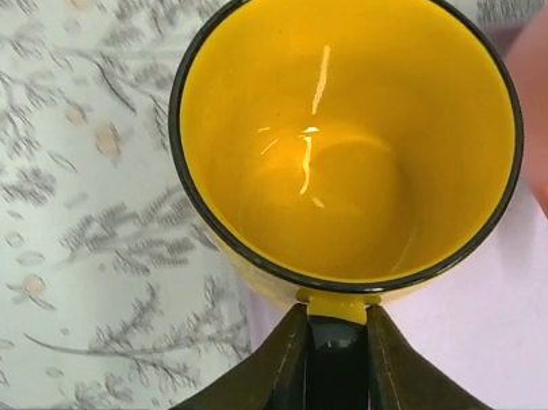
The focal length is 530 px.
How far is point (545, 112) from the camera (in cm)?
18.3
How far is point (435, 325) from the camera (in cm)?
25.8
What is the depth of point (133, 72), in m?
0.245
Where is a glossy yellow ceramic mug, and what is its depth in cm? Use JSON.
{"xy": [344, 114], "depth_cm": 18.2}
